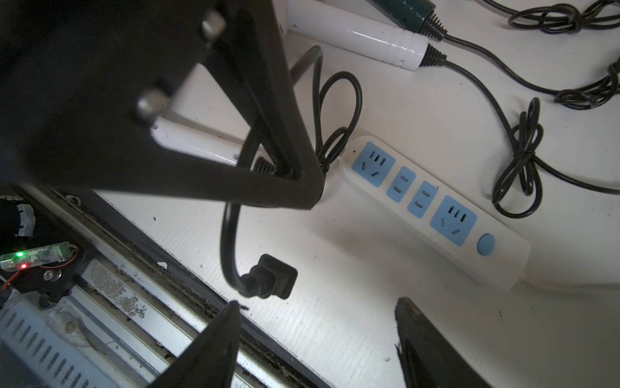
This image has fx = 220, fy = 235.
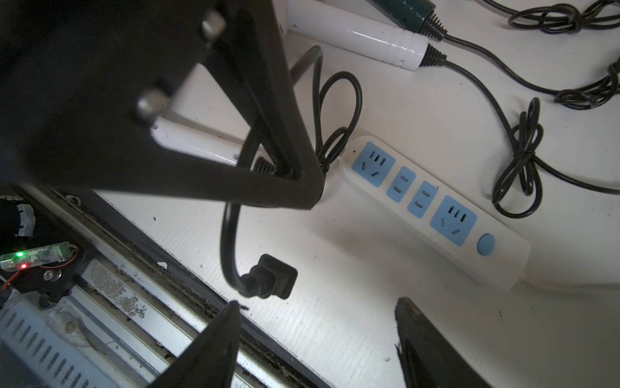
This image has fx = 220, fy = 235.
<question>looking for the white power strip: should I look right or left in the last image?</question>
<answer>right</answer>
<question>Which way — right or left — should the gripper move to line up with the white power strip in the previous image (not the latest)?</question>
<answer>right</answer>
